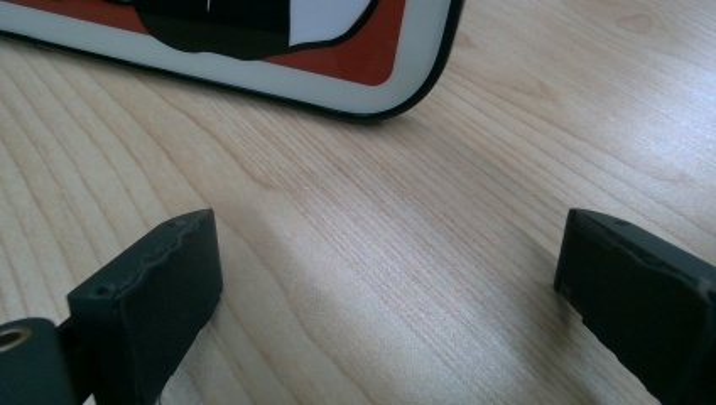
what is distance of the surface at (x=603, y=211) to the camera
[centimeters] 10.7 cm, roughly.
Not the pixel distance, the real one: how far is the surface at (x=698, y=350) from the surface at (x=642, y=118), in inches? They're about 3.7 in apart.
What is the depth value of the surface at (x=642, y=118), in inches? About 4.8 in from the camera.
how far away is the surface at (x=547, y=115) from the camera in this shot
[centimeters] 12.3 cm.
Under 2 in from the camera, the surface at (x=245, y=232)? No
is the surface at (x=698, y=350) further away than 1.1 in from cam Yes
